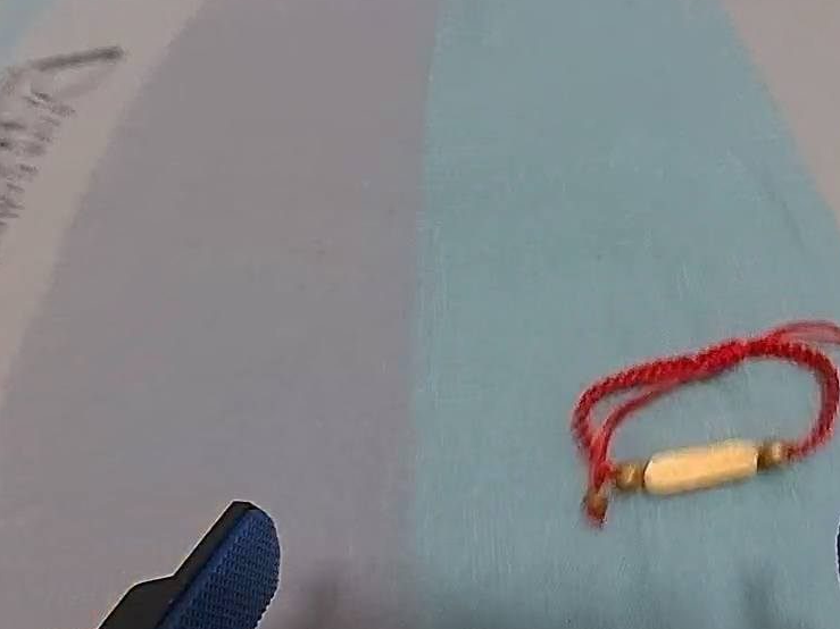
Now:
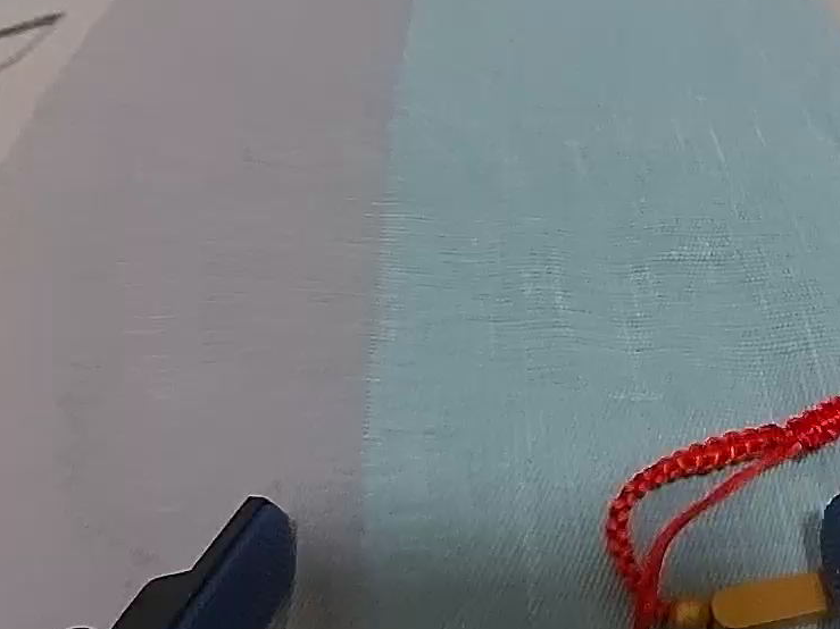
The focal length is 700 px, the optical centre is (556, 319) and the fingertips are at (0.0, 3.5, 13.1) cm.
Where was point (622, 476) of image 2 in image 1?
[583, 387]
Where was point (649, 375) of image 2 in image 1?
[604, 322]
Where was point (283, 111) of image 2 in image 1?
[332, 144]
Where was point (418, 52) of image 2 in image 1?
[435, 100]
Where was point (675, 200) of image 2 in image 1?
[626, 206]
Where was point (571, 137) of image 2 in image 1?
[554, 164]
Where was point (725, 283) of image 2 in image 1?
[659, 262]
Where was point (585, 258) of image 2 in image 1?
[562, 247]
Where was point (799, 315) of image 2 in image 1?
[711, 284]
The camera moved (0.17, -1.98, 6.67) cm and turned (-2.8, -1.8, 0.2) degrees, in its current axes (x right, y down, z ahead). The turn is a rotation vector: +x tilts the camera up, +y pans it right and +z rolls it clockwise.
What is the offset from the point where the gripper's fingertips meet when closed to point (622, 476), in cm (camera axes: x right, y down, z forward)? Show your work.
Match in image 1: (583, 387)
Lens distortion: small
Corrected for the turn = (583, 387) rotated by (2.8, 1.8, -0.2) degrees = (605, 353)
Parallax in y = 353 - 476 = -123 px
Pixels from centre = 353 - 319 = 34 px
Depth = (focal length * move down - pixels from centre * move ahead) / parallax = (700 * (-1.98) - 34 * 6.67) / (-123) = (-1386 - 226.78) / (-123) = -1612.78 / (-123) = 13.1 cm
Right of the camera = (x - centre x) * depth / focal length = (622 - 556) * 13.1 / 700 = 1.2 cm
Down from the camera = (y - centre y) * depth / focal length = (476 - 319) * 13.1 / 700 = 2.9 cm
Offset = (right, down, depth) - fingertips = (1.2, 2.9, 13.1) - (0.0, 3.5, 13.1) = (1.2, -0.6, 0.0) cm
If I closed now, would that point be between the fingertips? yes
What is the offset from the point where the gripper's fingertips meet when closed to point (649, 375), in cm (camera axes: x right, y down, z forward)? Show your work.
Match in image 1: (604, 322)
Lens distortion: small
Corrected for the turn = (604, 322) rotated by (2.8, 1.8, -0.2) degrees = (626, 288)
Parallax in y = 288 - 375 = -87 px
Pixels from centre = 288 - 319 = -31 px
Depth = (focal length * move down - pixels from centre * move ahead) / parallax = (700 * (-1.98) - (-31) * 6.67) / (-87) = (-1386 - (-206.77)) / (-87) = -1179.23 / (-87) = 13.6 cm
Right of the camera = (x - centre x) * depth / focal length = (649 - 556) * 13.6 / 700 = 1.8 cm
Down from the camera = (y - centre y) * depth / focal length = (375 - 319) * 13.6 / 700 = 1.1 cm
Offset = (right, down, depth) - fingertips = (1.8, 1.1, 13.6) - (0.0, 3.5, 13.1) = (1.8, -2.4, 0.5) cm
If I closed now, would that point be between the fingertips? no
